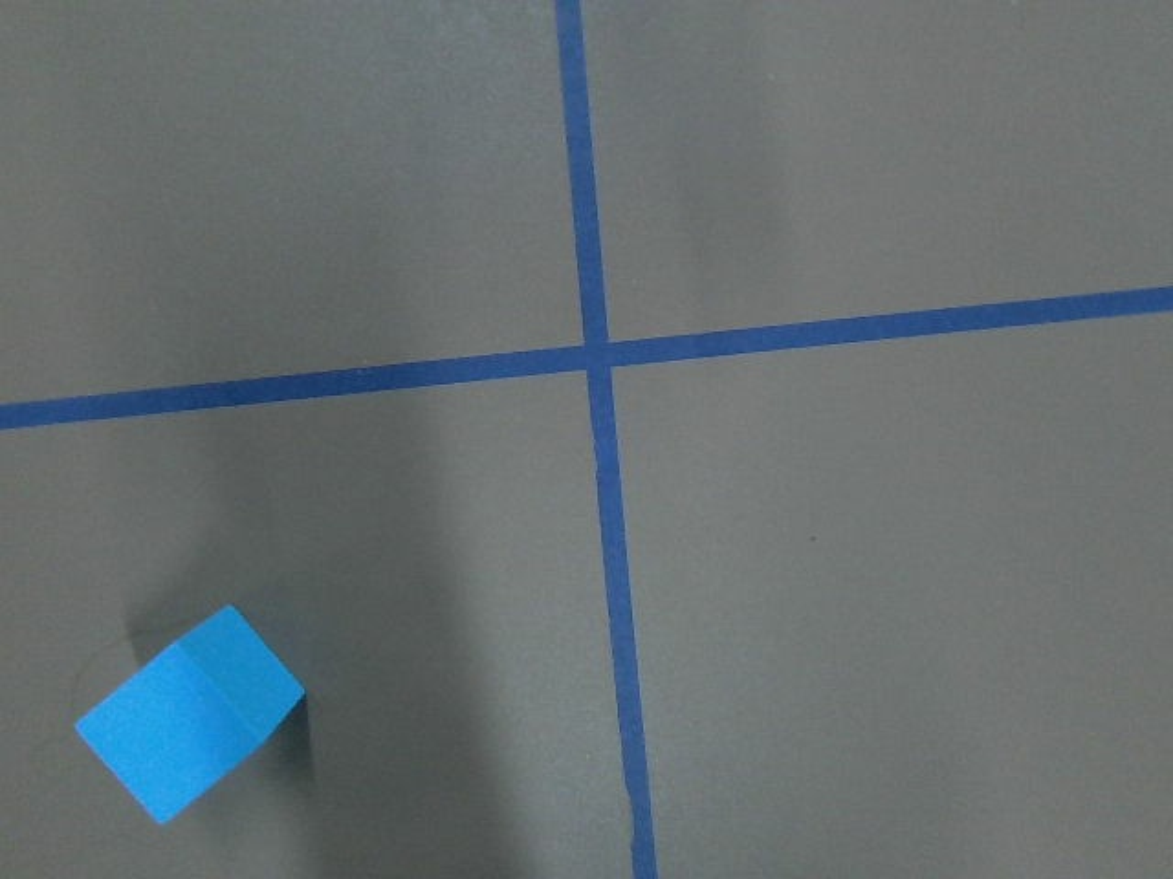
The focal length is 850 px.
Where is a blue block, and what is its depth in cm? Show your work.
Location: (189, 715)
Edge pixels: (150, 662), (237, 766)
Span in the image = √((237 - 150)² + (766 - 662)²) = 136 px
Physical span ≈ 4.8 cm
Distance from the camera = focal length · physical span / span in the image = 850 · 4.8 / 136 = 30.0 cm
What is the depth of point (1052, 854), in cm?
36.2
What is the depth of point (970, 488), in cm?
35.0
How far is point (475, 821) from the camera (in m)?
0.36
